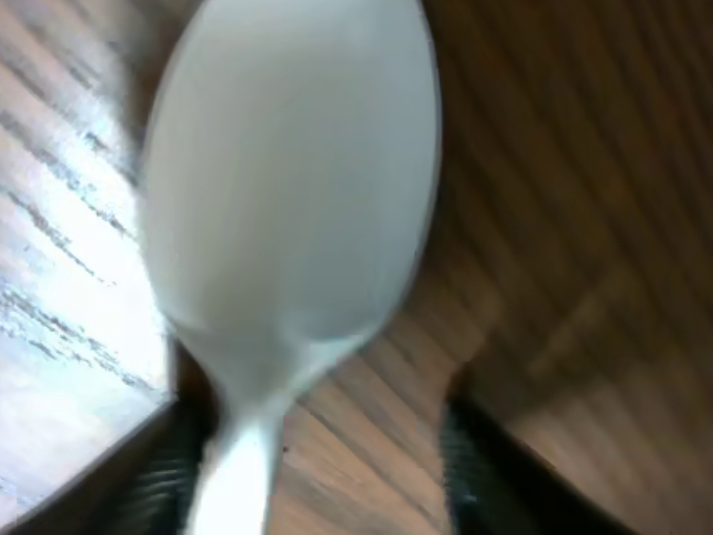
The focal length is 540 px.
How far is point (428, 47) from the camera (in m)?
0.06
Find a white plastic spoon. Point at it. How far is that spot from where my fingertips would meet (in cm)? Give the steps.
Where the fingertips would meet: at (308, 428), depth ≈ 9.5 cm
White plastic spoon: at (294, 137), depth ≈ 6.3 cm
Ahead = object depth - fingertip depth = 6.3 - 9.5 = -3.2 cm
Right of the fingertips ≈ -0.1 cm
Down from the fingertips ≈ -4.5 cm
Total distance = sqrt(ahead^2 + right^2 + down^2) = sqrt((-3.2)^2 + (-0.1)^2 + (-4.5)^2) = 5.5 cm
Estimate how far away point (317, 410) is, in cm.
9.3
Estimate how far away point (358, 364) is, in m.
0.09
